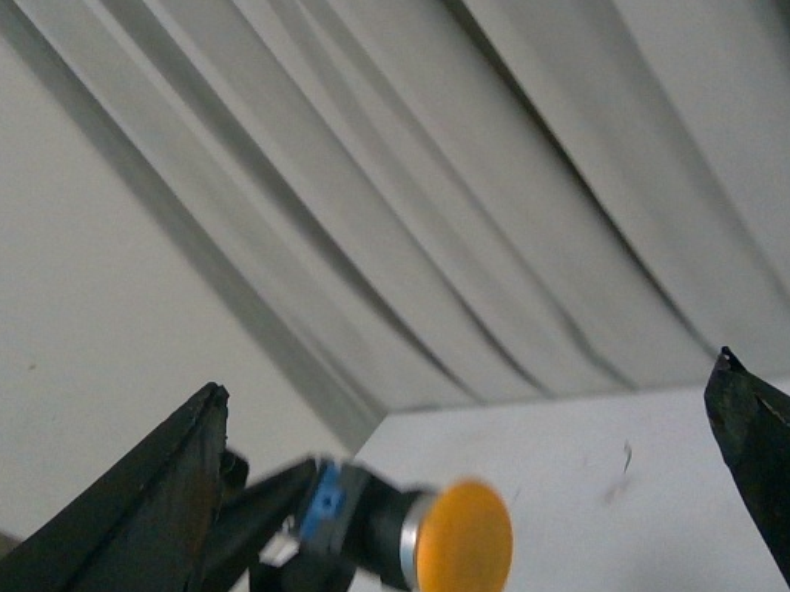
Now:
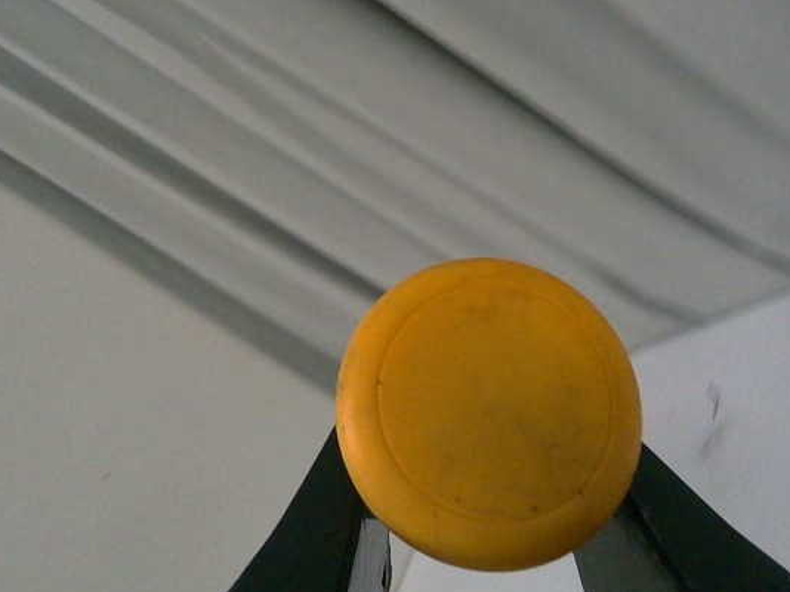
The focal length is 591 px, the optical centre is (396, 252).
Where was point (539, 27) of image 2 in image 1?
[603, 97]
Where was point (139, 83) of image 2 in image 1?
[211, 10]
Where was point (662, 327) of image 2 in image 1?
[597, 384]
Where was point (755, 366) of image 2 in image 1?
[670, 437]
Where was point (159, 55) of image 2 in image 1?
out of view
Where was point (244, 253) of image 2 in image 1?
[239, 198]
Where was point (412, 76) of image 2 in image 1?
[475, 97]
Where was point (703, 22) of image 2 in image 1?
[738, 143]
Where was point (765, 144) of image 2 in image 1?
[745, 256]
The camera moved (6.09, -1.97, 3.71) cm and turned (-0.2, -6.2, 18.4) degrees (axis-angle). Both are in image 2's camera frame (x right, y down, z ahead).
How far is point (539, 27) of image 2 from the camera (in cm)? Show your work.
Same point in image 1: (603, 97)
Lens distortion: small
Without the rotation = (603, 97) rotated by (0.2, 6.2, -18.4) degrees = (613, 18)
Parallax in x = 613 - 539 = 74 px
Pixels from centre = 613 - 396 = 217 px
Depth = (focal length * move right - pixels from centre * move ahead) / parallax = (591 * 6.09 - 217 * 3.71) / 74 = (3599.19 - 805.07) / 74 = 2794.12 / 74 = 37.8 cm
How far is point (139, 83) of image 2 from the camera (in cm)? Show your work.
Same point in image 1: (211, 10)
Lens distortion: small
Without the rotation = (211, 10) rotated by (0.2, 6.2, -18.4) degrees = (214, 74)
Parallax in x = 214 - 139 = 75 px
Pixels from centre = 214 - 396 = -182 px
Depth = (focal length * move right - pixels from centre * move ahead) / parallax = (591 * 6.09 - (-182) * 3.71) / 75 = (3599.19 - (-675.22)) / 75 = 4274.41 / 75 = 57.0 cm
